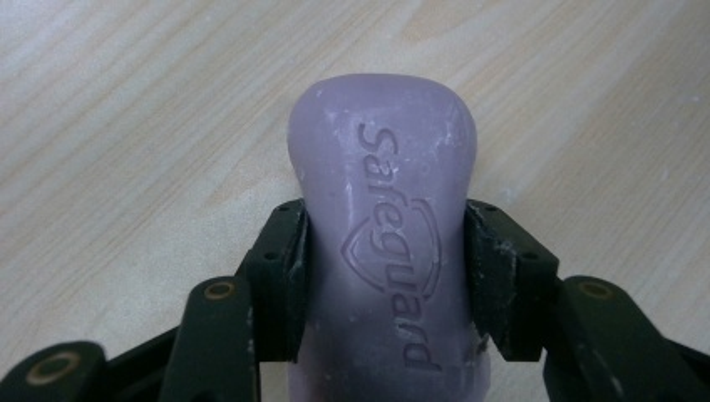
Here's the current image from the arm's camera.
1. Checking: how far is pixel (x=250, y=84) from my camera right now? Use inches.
4.9
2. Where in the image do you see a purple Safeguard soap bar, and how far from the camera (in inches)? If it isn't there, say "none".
(x=385, y=226), 3.0 inches
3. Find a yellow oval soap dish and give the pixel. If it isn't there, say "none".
none
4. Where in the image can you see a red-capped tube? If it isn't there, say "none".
none
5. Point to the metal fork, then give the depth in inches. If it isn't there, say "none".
none
